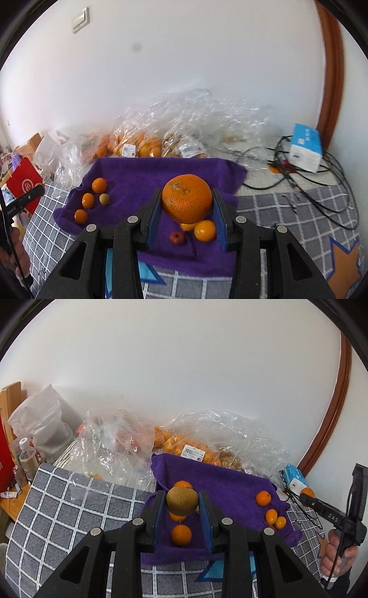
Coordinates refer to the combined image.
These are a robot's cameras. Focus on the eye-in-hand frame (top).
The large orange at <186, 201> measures 40 mm across.
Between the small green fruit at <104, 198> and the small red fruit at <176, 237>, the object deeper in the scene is the small green fruit.
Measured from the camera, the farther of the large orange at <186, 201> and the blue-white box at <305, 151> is the blue-white box.
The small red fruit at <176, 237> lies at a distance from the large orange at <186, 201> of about 125 mm.
